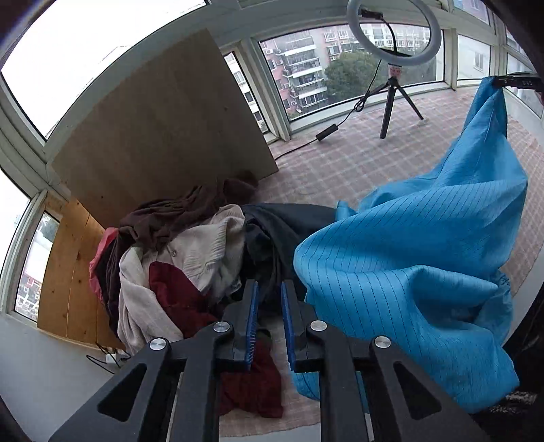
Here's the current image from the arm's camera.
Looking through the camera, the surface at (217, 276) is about 33.2 cm away.
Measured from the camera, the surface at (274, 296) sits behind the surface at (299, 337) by 25.9 cm.
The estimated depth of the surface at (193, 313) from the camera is 28.5 cm.
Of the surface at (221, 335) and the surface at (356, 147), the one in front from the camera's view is the surface at (221, 335).
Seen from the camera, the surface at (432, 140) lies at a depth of 45.1 cm.
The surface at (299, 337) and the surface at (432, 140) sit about 69.6 cm from each other.
